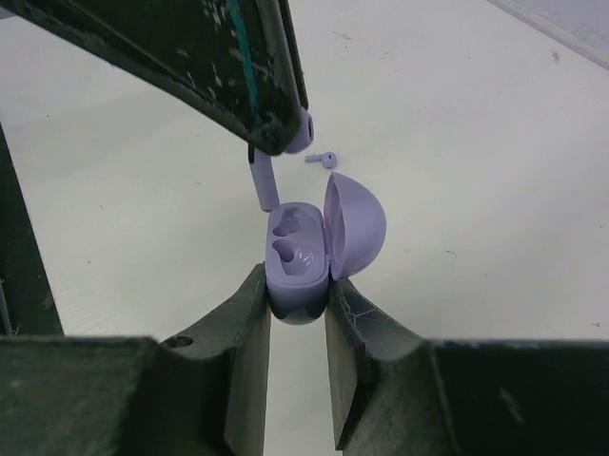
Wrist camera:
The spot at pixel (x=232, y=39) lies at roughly 0.078 meters from the camera.
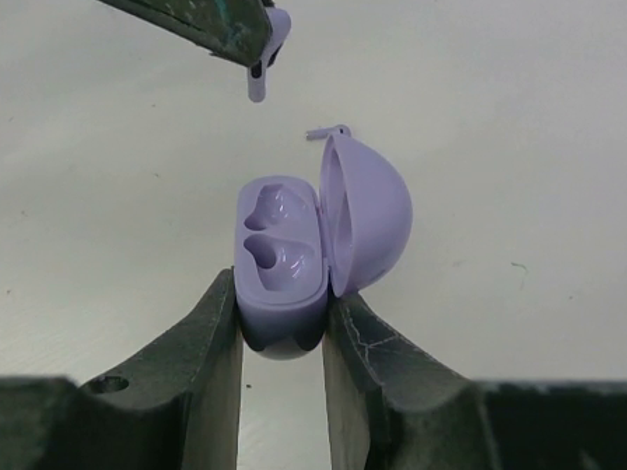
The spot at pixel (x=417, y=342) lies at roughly 0.315 meters from the camera.
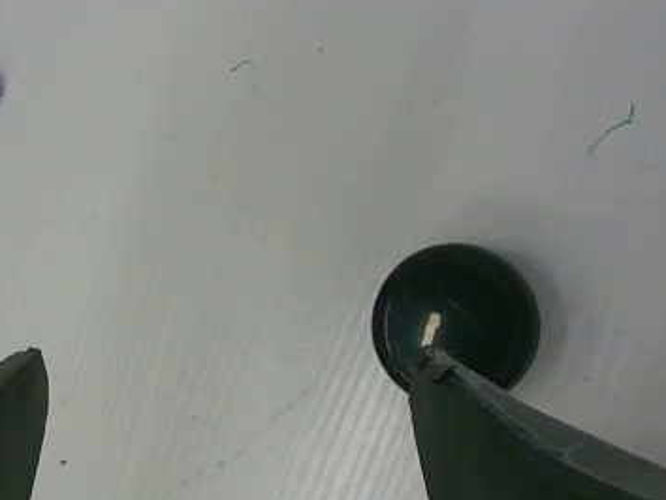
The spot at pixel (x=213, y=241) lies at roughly 0.280 meters from the camera.
